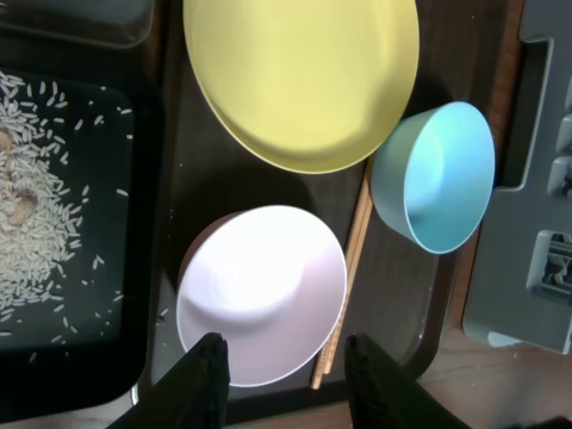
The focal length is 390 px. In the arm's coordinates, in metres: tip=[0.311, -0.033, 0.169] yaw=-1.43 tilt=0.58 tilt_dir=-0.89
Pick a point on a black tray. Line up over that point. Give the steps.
Black tray: pixel (0, 391)
Going straight down, the gripper lands at: (153, 233)
Offset right in the image ~ -0.083 m
Offset up in the image ~ -0.083 m
Image right, in the arm's axes = (cos(yaw), sin(yaw)) = (cos(-1.43), sin(-1.43)) = (0.140, -0.990)
Image up, in the arm's axes = (-sin(yaw), cos(yaw)) = (0.990, 0.140)
Move = offset right * image right + offset up * image up = -0.083 * (0.140, -0.990) + (-0.083) * (0.990, 0.140) = (-0.094, 0.071) m
Target = tip + move = (0.311, -0.033) + (-0.094, 0.071) = (0.217, 0.038) m
Length of the move = sqrt((-0.094)**2 + 0.071**2) = 0.118 m
Lined up to begin with (within 0.02 m)? 0.118 >= 0.02, so no
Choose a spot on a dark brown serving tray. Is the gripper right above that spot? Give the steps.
Dark brown serving tray: pixel (223, 182)
Going straight down, the gripper lands at: (153, 233)
Offset right in the image ~ 0.052 m
Offset up in the image ~ 0.026 m
Image right, in the arm's axes = (cos(yaw), sin(yaw)) = (cos(-1.43), sin(-1.43)) = (0.140, -0.990)
Image up, in the arm's axes = (-sin(yaw), cos(yaw)) = (0.990, 0.140)
Move = offset right * image right + offset up * image up = 0.052 * (0.140, -0.990) + 0.026 * (0.990, 0.140) = (0.033, -0.048) m
Target = tip + move = (0.311, -0.033) + (0.033, -0.048) = (0.344, -0.081) m
Length of the move = sqrt(0.033**2 + (-0.048)**2) = 0.058 m
Lined up (within 0.02 m)? 0.058 >= 0.02, so no
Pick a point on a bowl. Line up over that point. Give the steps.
Bowl: pixel (431, 179)
Going straight down, the gripper lands at: (153, 233)
Offset right in the image ~ 0.254 m
Offset up in the image ~ 0.024 m
Image right, in the arm's axes = (cos(yaw), sin(yaw)) = (cos(-1.43), sin(-1.43)) = (0.140, -0.990)
Image up, in the arm's axes = (-sin(yaw), cos(yaw)) = (0.990, 0.140)
Move = offset right * image right + offset up * image up = 0.254 * (0.140, -0.990) + 0.024 * (0.990, 0.140) = (0.059, -0.248) m
Target = tip + move = (0.311, -0.033) + (0.059, -0.248) = (0.370, -0.281) m
Length of the move = sqrt(0.059**2 + (-0.248)**2) = 0.255 m
Lined up to begin with (within 0.02 m)? 0.255 >= 0.02, so no
